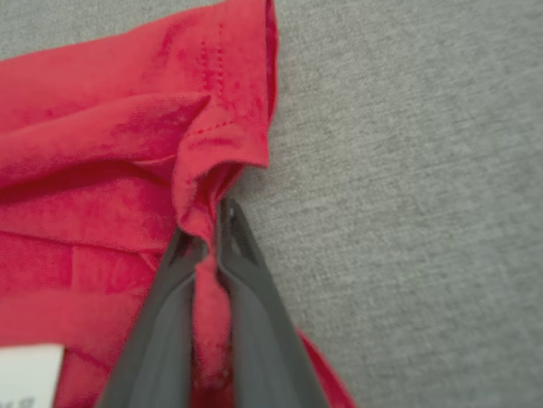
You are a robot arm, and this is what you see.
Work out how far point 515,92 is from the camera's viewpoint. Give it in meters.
0.110
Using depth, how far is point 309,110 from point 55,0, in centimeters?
13.5
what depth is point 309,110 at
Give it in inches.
4.3
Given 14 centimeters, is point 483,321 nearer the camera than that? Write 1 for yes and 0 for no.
1
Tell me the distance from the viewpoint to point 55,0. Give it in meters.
0.149
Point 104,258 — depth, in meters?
0.092
